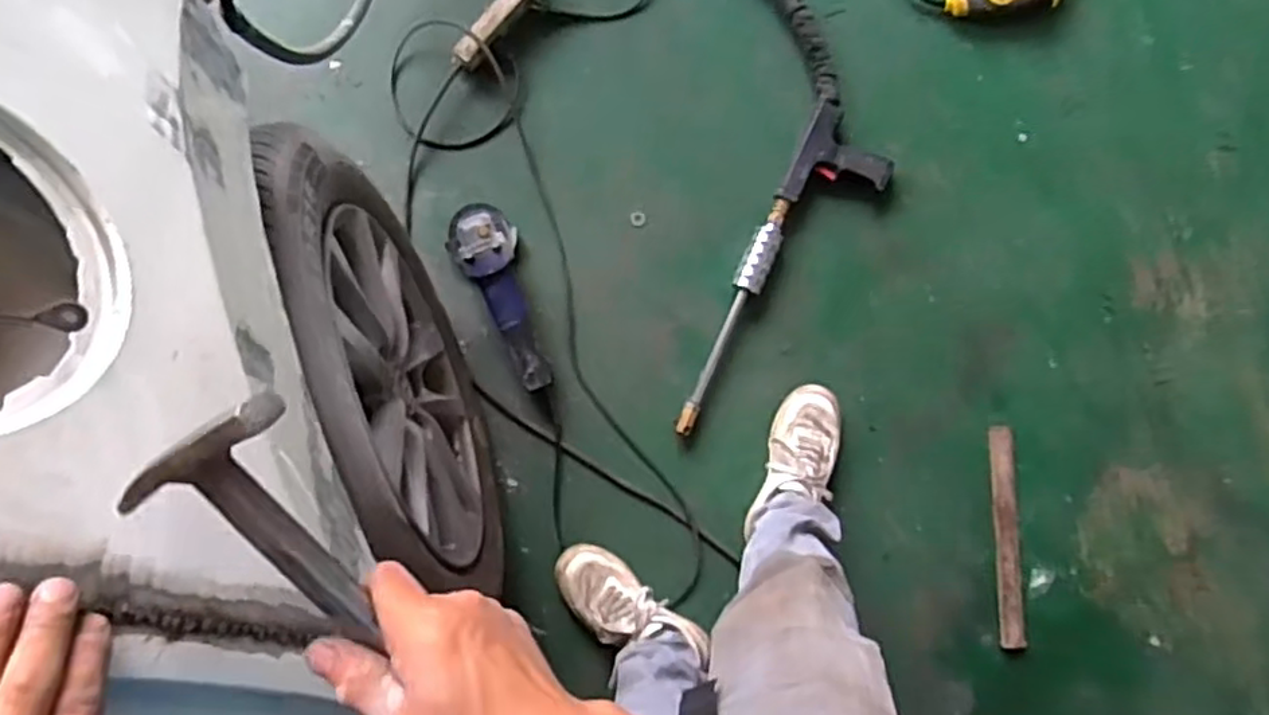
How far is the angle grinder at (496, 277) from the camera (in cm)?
119.9
